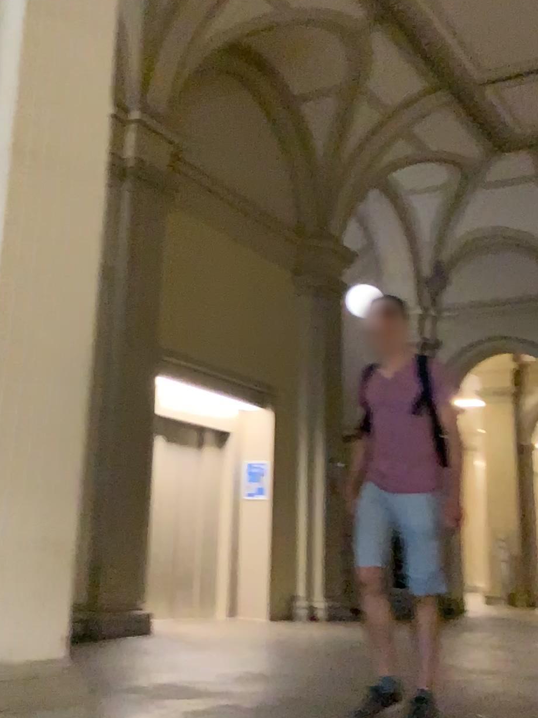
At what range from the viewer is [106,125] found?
3981 millimetres

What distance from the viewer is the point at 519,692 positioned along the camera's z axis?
4959mm

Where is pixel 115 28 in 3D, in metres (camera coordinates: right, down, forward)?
(-0.69, -1.49, 4.14)

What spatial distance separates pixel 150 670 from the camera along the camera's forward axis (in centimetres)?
502

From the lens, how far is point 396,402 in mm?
4374

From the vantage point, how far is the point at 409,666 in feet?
13.9

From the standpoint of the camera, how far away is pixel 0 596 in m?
3.29

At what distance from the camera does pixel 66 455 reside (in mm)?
3517

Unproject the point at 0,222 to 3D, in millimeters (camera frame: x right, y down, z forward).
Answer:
(-1002, -510, 3452)

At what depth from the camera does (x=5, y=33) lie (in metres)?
3.57

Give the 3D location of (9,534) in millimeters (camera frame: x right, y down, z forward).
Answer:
(-916, 618, 3341)

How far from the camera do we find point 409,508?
166 inches
